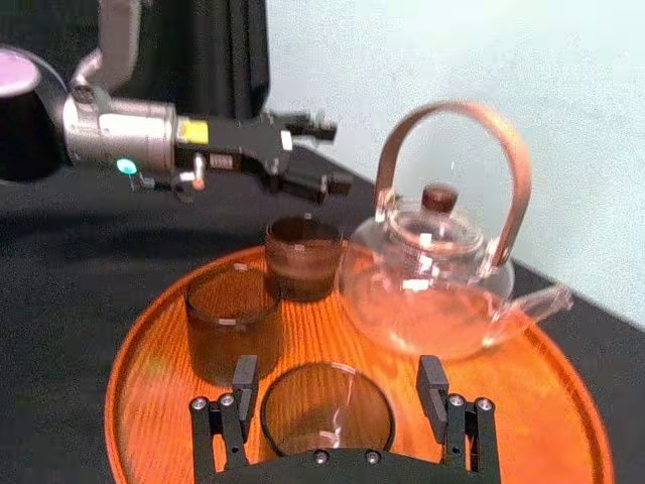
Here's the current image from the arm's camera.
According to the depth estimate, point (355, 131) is 730 millimetres from the camera.
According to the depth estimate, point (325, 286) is 366 millimetres from the camera.
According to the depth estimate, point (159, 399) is 259 millimetres from the camera.
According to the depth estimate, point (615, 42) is 371 millimetres from the camera.
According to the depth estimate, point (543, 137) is 444 millimetres from the camera.
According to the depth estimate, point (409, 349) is 305 millimetres from the camera.
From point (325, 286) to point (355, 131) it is 445 millimetres.
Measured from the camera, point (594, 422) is 258 millimetres away.
